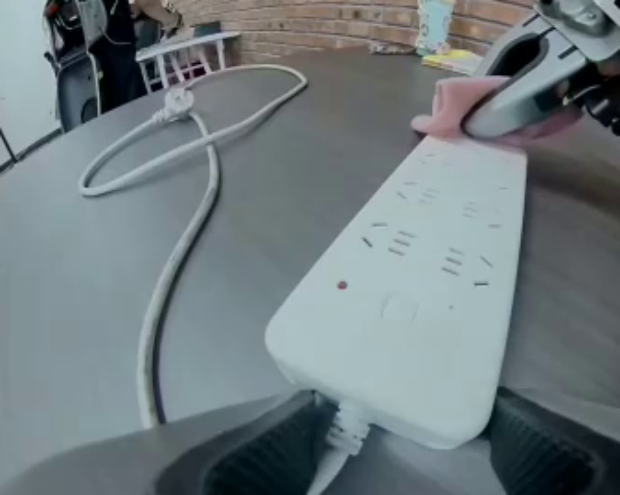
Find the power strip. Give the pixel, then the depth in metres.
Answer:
(422, 267), 0.109 metres

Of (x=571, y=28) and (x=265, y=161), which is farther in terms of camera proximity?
(x=265, y=161)

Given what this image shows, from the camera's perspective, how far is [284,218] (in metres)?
0.19

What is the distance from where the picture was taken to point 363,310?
3.94 inches

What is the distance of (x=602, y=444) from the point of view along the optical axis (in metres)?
0.03

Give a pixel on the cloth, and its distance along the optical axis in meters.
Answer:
(447, 118), 0.179 meters

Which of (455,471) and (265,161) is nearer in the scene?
(455,471)

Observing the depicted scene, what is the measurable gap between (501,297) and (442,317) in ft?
0.09

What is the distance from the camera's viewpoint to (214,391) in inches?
4.68

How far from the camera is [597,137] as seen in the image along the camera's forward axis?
25.7cm

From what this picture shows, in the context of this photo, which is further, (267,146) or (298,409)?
(267,146)

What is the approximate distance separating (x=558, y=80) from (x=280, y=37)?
152.7 centimetres

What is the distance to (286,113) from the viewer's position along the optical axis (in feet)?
1.11

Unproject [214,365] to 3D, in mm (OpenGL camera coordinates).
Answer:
(-46, -53, -128)

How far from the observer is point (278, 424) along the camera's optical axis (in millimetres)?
68

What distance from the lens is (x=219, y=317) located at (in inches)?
5.74

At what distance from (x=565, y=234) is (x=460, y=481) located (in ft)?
0.58

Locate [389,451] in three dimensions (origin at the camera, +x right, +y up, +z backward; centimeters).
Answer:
(2.5, -7.8, -8.8)

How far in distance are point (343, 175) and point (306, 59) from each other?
0.54m
